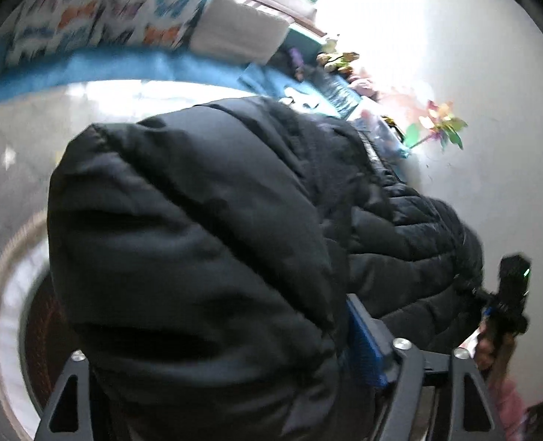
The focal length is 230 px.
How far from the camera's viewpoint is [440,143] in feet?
3.291

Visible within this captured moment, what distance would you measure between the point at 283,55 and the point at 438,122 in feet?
4.346

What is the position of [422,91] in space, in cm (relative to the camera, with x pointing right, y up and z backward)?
(97.6, 85.4, -107.0)

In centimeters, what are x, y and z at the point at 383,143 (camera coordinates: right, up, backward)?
(67.3, 47.0, -121.0)

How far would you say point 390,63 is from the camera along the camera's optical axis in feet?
4.098

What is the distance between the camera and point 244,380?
0.055 meters

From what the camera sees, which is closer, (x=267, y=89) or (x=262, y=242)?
(x=262, y=242)

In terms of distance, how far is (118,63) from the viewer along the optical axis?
80.8cm

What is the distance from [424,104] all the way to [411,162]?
16.22 inches

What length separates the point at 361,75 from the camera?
1510 mm

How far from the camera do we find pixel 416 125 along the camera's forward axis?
1.130m

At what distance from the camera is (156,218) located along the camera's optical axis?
0.205 feet

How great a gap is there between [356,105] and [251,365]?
1763 millimetres

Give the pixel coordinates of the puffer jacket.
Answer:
[195, 239]

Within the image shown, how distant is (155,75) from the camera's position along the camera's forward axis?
2.924 ft

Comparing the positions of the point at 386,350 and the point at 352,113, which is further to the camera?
the point at 352,113

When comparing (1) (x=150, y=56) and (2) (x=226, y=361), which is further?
(1) (x=150, y=56)

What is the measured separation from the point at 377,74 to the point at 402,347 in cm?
193.4
